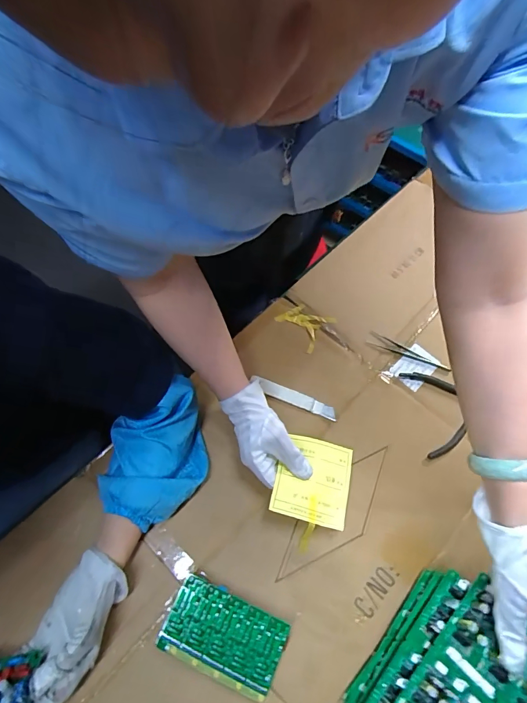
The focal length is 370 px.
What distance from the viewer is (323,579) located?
44.9 cm

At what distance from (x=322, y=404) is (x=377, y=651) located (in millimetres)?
298

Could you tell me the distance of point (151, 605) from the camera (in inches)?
16.85

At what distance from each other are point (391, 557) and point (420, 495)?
0.091 meters

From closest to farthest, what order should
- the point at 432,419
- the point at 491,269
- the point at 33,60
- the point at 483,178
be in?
1. the point at 33,60
2. the point at 483,178
3. the point at 491,269
4. the point at 432,419

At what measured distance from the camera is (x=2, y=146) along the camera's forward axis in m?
0.206

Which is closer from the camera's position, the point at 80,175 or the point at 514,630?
the point at 80,175

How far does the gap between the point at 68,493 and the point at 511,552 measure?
1.589 feet

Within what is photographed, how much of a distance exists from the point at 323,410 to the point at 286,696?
33.7 centimetres

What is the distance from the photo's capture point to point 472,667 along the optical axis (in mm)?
331

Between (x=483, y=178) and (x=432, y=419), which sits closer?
(x=483, y=178)

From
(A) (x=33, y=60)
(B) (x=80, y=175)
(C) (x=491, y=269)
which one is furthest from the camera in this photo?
(C) (x=491, y=269)

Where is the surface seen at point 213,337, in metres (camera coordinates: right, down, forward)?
(-0.060, -0.016, 0.455)

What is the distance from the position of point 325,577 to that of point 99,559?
0.269m

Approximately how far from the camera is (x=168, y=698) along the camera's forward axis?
39.1cm

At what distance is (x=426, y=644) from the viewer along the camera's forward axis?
35.9cm

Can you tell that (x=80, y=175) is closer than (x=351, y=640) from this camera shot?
Yes

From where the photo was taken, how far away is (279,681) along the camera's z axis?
0.397m

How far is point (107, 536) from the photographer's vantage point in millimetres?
421

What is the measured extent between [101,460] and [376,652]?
0.406 m

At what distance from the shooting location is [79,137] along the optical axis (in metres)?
0.226

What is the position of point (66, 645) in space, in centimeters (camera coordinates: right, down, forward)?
(-19.3, 29.0, 34.9)

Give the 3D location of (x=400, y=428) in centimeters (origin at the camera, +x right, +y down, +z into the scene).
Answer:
(19.9, 11.4, 54.0)
